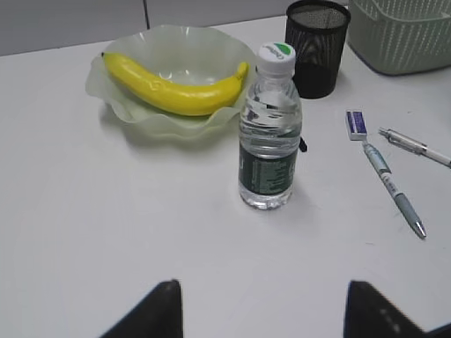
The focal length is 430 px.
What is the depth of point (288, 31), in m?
0.56
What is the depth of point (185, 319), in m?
0.37
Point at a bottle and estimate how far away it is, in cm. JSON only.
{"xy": [269, 150], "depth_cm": 38.6}
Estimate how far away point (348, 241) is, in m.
0.43
